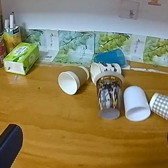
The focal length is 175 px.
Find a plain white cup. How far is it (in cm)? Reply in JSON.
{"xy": [135, 103], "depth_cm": 42.7}
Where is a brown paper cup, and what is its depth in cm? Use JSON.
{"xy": [71, 80], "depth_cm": 50.6}
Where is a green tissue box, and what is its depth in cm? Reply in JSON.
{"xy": [21, 58], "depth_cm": 57.2}
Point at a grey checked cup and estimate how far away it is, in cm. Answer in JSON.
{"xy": [165, 106], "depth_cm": 42.0}
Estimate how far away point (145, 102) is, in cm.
43.4
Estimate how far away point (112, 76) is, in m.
0.473
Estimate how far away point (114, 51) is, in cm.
62.4
